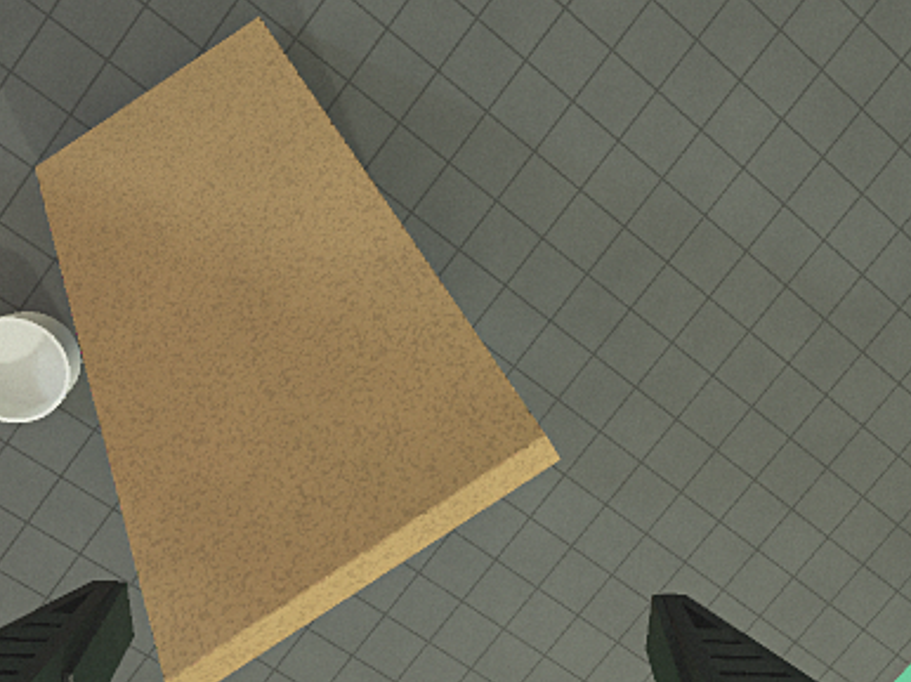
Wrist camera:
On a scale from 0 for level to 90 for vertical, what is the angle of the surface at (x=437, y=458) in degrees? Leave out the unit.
53
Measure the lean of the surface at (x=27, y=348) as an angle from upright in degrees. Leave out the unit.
90
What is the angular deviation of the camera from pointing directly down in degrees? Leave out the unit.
14
